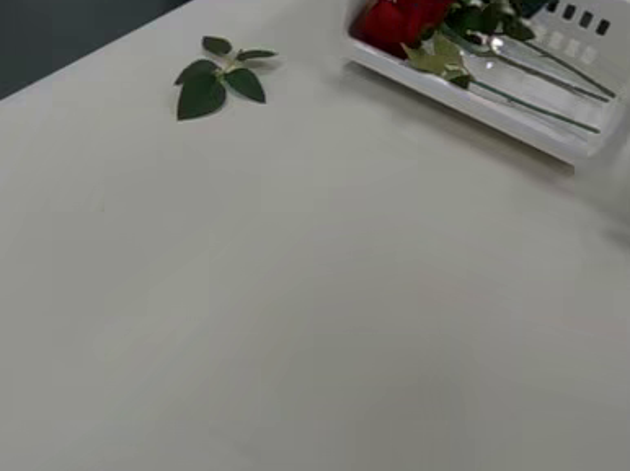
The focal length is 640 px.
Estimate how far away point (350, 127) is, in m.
0.705
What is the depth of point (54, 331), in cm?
46.9
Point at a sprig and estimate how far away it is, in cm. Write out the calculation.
Pixel: (203, 85)
Edge pixels: (180, 74), (263, 91)
Span in pixels = √((263 - 180)² + (91 - 74)²) = 85 px
Actual span ≈ 8.9 cm
Depth = focal length · actual span / span in pixels = 640 · 8.9 / 85 = 67.0 cm
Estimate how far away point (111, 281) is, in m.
0.508
